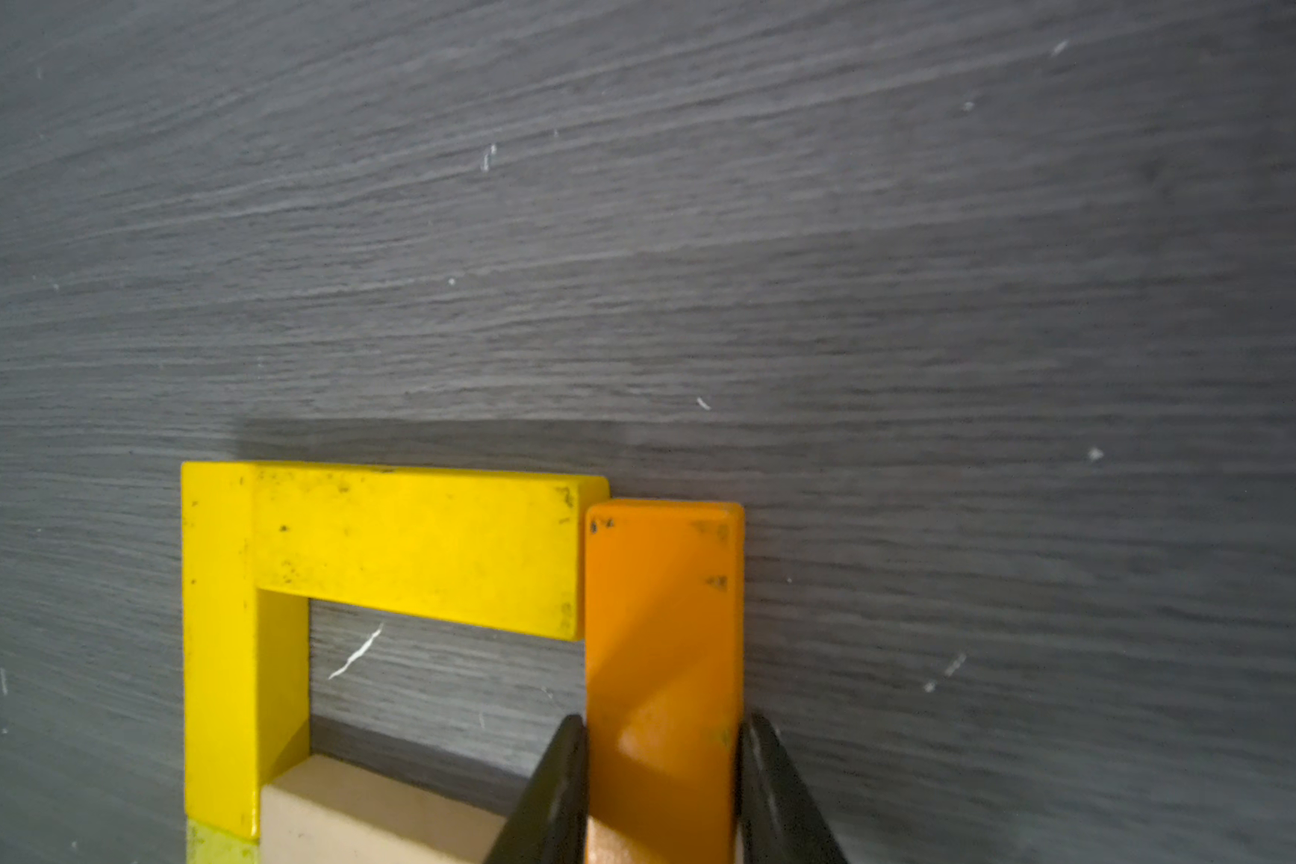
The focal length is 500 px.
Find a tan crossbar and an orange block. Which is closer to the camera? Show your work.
Tan crossbar: pixel (353, 824), depth ≈ 11.7 cm
Orange block: pixel (663, 621), depth ≈ 8.5 cm
Compare the depths: 8.5 < 11.7
Closer: orange block
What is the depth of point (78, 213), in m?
0.176
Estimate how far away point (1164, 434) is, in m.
0.077
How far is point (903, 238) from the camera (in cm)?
8.8
